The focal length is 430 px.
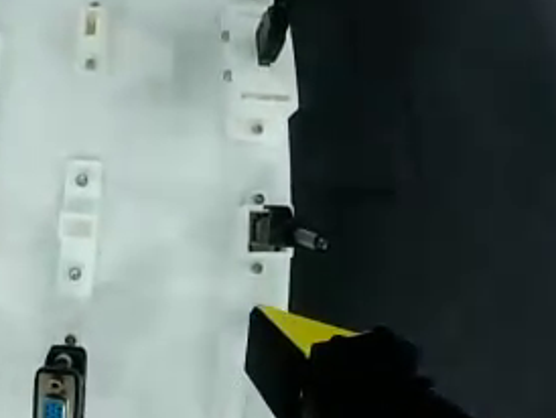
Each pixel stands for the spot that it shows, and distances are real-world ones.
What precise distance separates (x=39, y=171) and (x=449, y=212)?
0.716ft

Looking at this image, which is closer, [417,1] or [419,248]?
[419,248]

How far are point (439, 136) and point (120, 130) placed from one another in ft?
0.591

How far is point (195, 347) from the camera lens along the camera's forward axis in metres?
0.178

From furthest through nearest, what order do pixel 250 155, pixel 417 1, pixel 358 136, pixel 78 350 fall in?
pixel 417 1, pixel 358 136, pixel 250 155, pixel 78 350

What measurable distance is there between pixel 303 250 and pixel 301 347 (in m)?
0.121

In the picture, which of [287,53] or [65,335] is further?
[287,53]

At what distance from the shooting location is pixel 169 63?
0.189 metres

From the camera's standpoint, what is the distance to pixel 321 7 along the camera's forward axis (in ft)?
0.750

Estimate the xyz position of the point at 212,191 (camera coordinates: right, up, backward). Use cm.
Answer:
(-2.9, 0.8, -18.8)

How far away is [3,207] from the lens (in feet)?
0.513

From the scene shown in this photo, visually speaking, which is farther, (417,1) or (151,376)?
(417,1)

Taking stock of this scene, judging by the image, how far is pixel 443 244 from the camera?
0.235m

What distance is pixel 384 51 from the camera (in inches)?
9.38

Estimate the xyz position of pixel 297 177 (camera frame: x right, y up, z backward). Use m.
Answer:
(0.009, 0.015, -0.208)

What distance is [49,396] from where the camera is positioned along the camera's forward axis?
0.118 metres

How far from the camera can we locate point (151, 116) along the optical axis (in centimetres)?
18.3

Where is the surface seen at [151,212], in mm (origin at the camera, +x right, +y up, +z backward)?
(-54, -1, -178)

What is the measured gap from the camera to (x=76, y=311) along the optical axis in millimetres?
163

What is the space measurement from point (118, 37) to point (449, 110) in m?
0.197

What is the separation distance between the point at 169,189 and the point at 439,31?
0.208 m

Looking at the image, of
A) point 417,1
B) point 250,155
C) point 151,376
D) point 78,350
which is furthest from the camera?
point 417,1

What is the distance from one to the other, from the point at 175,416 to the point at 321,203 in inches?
4.67
